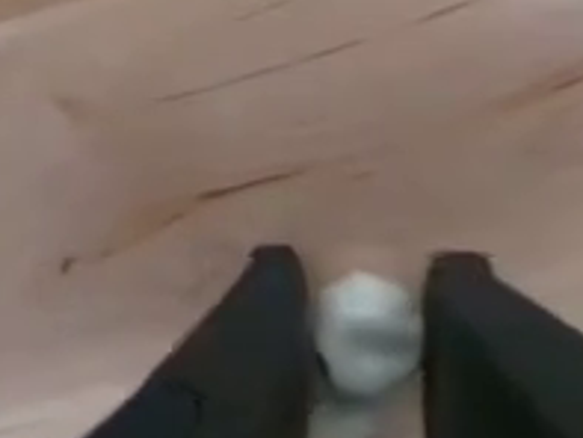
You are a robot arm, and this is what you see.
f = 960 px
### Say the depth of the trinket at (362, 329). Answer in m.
About 0.108 meters.

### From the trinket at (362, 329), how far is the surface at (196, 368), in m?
About 0.035 meters.

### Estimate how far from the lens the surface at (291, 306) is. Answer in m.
About 0.092 meters.

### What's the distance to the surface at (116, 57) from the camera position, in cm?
About 9.9 centimeters.

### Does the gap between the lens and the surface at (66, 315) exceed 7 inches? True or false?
False.

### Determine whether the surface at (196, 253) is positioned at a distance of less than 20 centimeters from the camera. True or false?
True.

